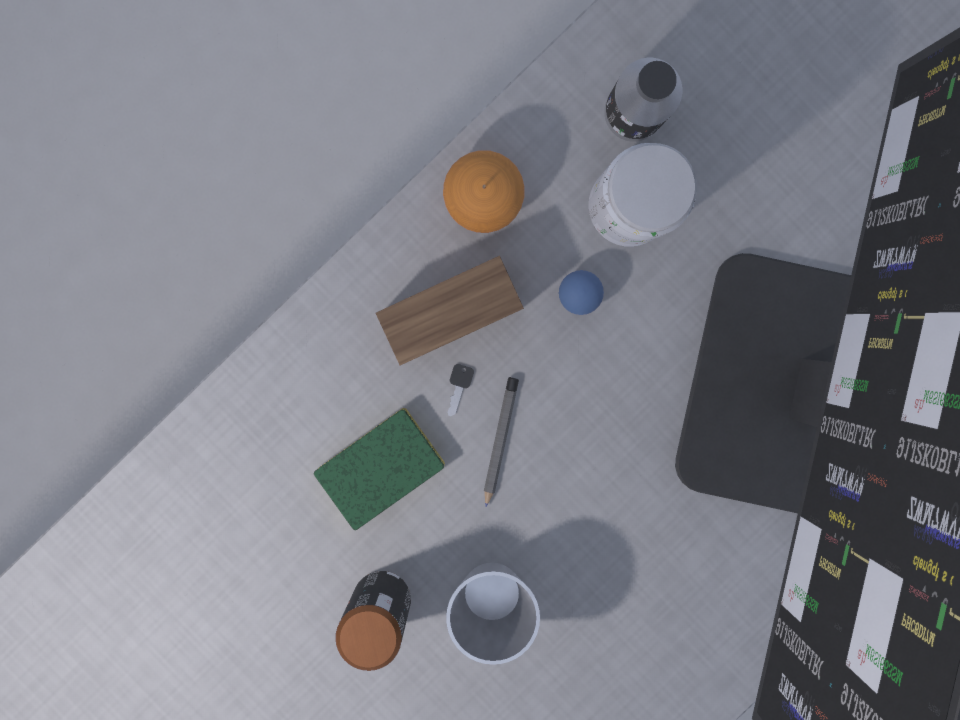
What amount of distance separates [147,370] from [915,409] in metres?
1.340

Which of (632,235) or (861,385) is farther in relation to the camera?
(632,235)

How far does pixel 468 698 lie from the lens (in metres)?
1.047

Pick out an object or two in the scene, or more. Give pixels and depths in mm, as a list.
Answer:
- monitor (872, 432): 787 mm
- sponge (379, 469): 1016 mm

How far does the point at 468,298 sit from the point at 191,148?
0.965 meters

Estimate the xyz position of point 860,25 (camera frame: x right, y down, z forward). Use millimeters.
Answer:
(342, -301, 1027)

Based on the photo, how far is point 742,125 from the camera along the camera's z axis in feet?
3.379

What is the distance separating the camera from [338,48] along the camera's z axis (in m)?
1.781

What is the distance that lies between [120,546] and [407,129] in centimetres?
93.8

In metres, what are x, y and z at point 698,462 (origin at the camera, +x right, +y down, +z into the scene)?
(0.197, 0.092, 1.030)

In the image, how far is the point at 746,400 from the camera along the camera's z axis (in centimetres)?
102.8

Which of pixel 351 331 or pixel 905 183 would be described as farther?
pixel 351 331

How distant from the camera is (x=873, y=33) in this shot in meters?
1.027

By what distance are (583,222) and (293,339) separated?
0.283 metres

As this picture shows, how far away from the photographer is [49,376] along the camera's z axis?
179.8cm

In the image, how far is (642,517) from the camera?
3.418ft

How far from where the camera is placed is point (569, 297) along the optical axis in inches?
39.35

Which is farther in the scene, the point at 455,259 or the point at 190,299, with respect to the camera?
the point at 190,299
